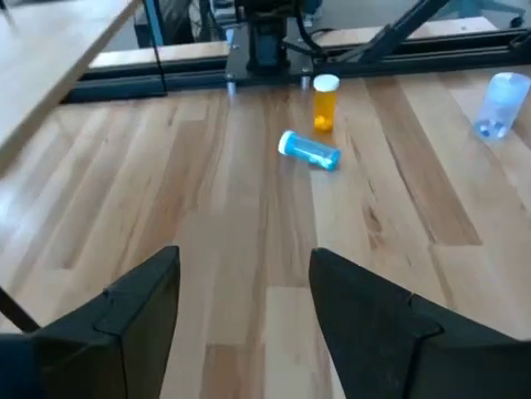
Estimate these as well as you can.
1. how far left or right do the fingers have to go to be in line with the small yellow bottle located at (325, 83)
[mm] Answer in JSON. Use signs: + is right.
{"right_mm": 106}
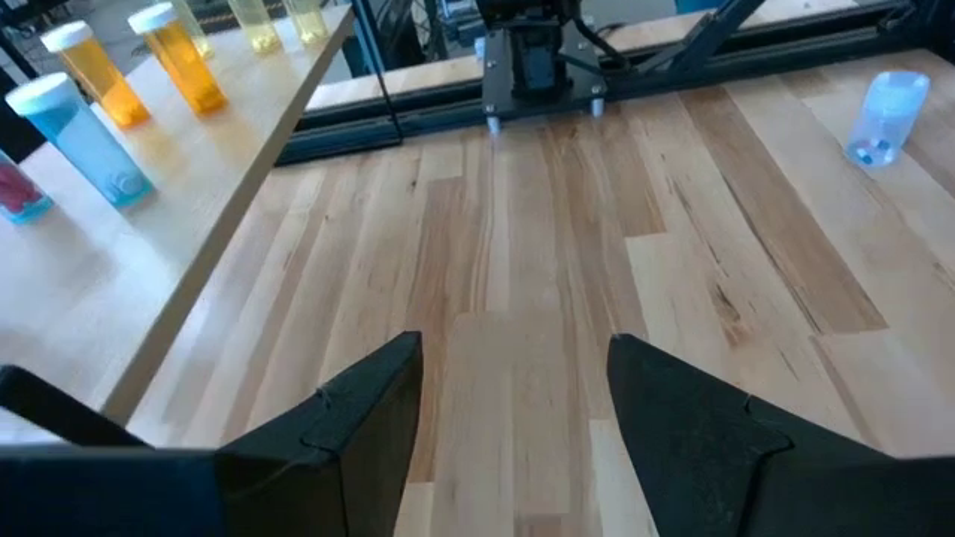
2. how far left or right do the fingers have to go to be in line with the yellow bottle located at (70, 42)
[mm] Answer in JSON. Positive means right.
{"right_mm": -261}
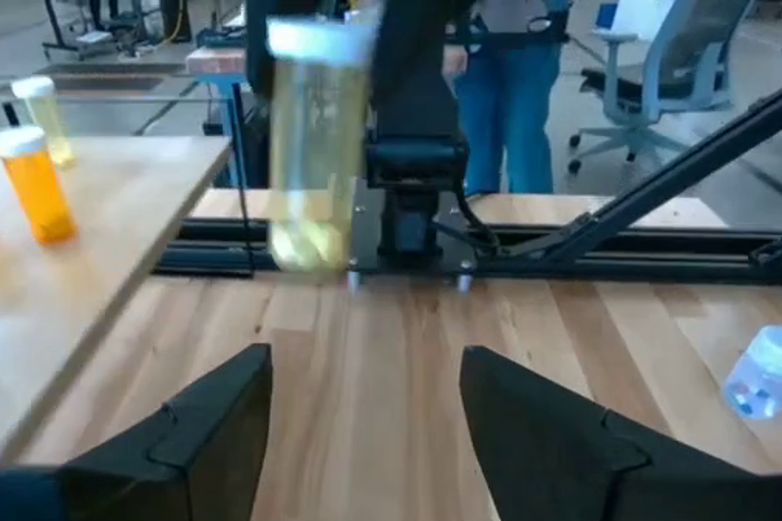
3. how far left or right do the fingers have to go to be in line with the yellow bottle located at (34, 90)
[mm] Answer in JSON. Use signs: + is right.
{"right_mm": -222}
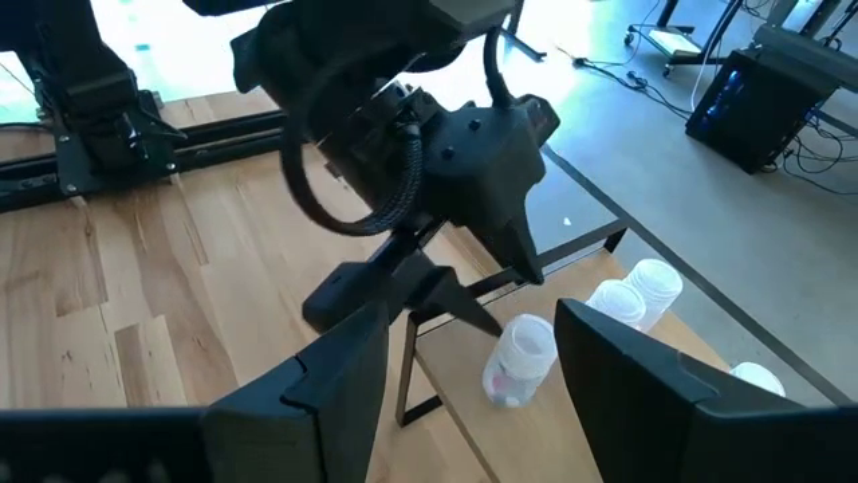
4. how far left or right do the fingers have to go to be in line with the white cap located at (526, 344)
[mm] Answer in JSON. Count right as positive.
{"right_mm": 39}
